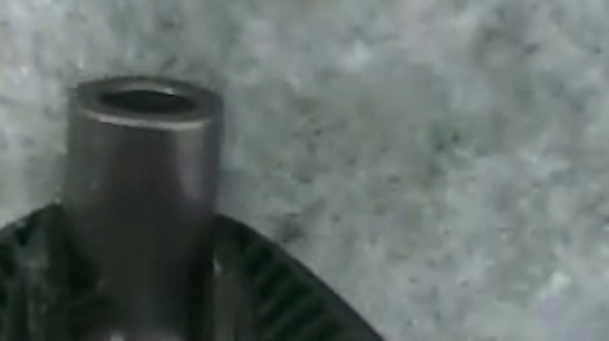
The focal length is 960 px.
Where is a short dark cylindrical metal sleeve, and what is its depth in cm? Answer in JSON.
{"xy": [144, 140], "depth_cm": 11.0}
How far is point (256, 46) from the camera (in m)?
0.123
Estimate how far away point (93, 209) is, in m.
0.113
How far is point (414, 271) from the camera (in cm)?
13.1
